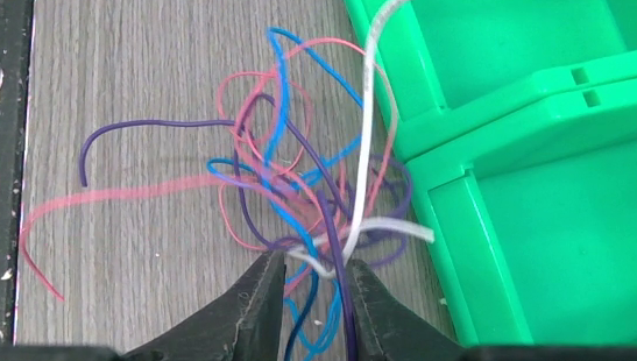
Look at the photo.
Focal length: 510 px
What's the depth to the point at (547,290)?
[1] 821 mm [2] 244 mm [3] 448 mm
2
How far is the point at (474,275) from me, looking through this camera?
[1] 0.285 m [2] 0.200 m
2
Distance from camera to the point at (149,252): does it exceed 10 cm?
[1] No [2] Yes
2
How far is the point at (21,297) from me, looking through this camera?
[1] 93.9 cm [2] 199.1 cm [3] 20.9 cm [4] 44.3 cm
3
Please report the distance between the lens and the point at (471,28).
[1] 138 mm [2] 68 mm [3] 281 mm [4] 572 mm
3
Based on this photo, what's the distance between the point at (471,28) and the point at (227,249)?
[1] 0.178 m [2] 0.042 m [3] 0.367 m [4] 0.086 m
1
